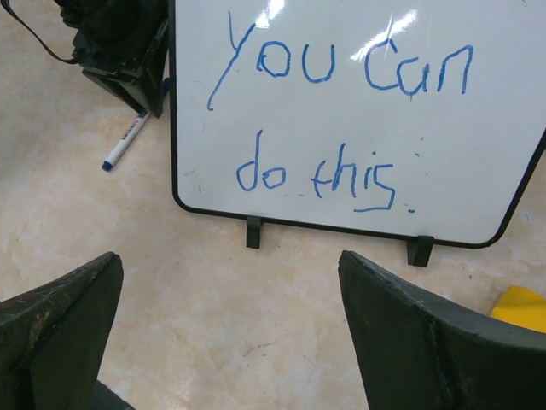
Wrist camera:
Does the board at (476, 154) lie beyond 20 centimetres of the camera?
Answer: yes
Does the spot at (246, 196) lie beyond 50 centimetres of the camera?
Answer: no
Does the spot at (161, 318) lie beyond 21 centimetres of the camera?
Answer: yes
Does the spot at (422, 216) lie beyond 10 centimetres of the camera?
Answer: yes
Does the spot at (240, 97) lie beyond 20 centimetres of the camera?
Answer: yes
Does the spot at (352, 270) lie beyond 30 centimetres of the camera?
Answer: no
